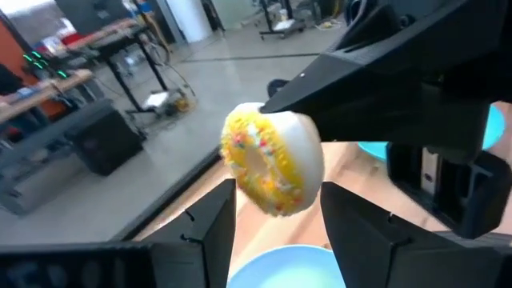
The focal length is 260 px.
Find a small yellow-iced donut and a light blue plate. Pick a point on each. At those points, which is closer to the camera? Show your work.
Small yellow-iced donut: pixel (268, 160), depth ≈ 8.9 cm
Light blue plate: pixel (279, 268), depth ≈ 29.7 cm
Comparison: 8.9 < 29.7
Closer to the camera: small yellow-iced donut
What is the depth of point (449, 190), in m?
0.137
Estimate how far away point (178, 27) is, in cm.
488.9
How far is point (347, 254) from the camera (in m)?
0.083
